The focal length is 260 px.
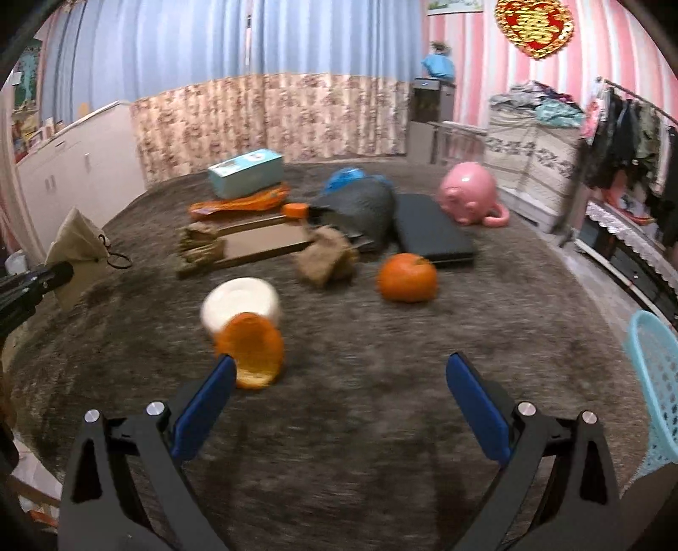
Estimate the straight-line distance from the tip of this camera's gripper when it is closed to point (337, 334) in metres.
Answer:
0.048

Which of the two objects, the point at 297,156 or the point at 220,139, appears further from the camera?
the point at 297,156

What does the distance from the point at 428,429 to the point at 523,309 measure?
0.146 meters

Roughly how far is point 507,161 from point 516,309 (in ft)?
6.570

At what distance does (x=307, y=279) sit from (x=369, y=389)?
10.7 centimetres

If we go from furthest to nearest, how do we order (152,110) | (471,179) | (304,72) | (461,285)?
(304,72) > (152,110) > (471,179) > (461,285)

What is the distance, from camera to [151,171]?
168.9cm

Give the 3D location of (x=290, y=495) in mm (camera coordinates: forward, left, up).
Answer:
(92, 24, -105)

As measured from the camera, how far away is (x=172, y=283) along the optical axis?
0.218 m

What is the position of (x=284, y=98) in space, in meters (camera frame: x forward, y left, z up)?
(1.937, 0.508, 1.647)

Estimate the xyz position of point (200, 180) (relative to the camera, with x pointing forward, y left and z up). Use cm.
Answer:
(43.7, 27.6, 19.3)

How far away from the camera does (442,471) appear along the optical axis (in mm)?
101

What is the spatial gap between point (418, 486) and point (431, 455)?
0.76 inches

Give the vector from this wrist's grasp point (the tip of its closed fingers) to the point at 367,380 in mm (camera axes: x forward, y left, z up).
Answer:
(19, -15, -25)

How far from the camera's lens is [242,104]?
5.865 ft

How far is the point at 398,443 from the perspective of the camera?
0.379 feet

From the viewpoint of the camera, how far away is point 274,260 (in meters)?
0.247

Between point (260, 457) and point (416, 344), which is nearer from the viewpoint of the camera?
point (260, 457)

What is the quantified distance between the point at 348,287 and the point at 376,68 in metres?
2.879

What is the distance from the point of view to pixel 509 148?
1507mm

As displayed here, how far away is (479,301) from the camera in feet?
0.666

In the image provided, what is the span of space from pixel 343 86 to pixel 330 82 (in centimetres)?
14.7

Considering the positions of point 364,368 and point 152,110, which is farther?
point 152,110

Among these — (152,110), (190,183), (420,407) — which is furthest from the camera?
(152,110)

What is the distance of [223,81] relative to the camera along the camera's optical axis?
1.567 metres

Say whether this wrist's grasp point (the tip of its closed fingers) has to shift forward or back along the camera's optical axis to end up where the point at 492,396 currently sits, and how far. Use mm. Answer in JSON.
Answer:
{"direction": "back", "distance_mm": 57}

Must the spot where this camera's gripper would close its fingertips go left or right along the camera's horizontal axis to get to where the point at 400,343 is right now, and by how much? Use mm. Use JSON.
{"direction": "right", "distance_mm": 40}
